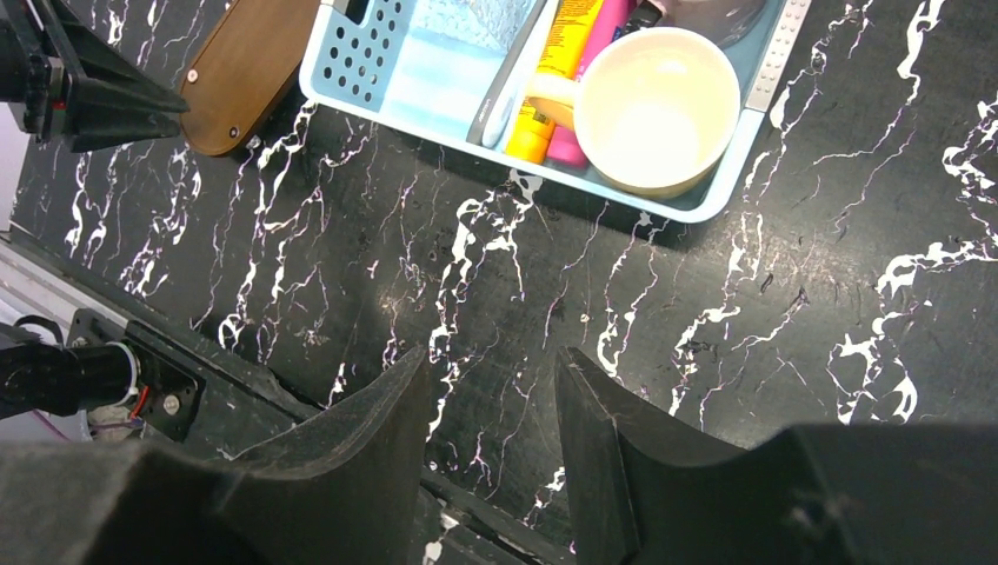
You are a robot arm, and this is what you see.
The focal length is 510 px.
[request] lateral delta fingertips to the basket at column 354, row 53
Reply in plain English.
[reply] The horizontal offset in the image from the tool tip to the basket at column 354, row 53 is 9.7 cm to the left.
[request] Do I correct left or right to get aligned with the yellow-orange toothpaste at column 563, row 47? Reply in plain English.
[reply] Horizontally, the yellow-orange toothpaste at column 563, row 47 is offset from the gripper to the right.
[request] How far must you still advance to be level with the pale grey toothbrush at column 492, row 128? Reply in plain English.
[reply] Projected onto the approach axis, the distance from the fingertips to the pale grey toothbrush at column 492, row 128 comes to 25.4 cm.
[request] distance left right from fingers to the pale grey toothbrush at column 492, row 128? Reply in plain English.
[reply] Compared with the fingertips, the pale grey toothbrush at column 492, row 128 sits off to the side by 0.6 cm to the right.
[request] How far away along the pointing direction is the yellow-orange toothpaste at column 563, row 47 from the gripper fingertips? Reply in plain English.
[reply] The remaining forward travel before the fingers are even with the yellow-orange toothpaste at column 563, row 47 is 26.9 cm.
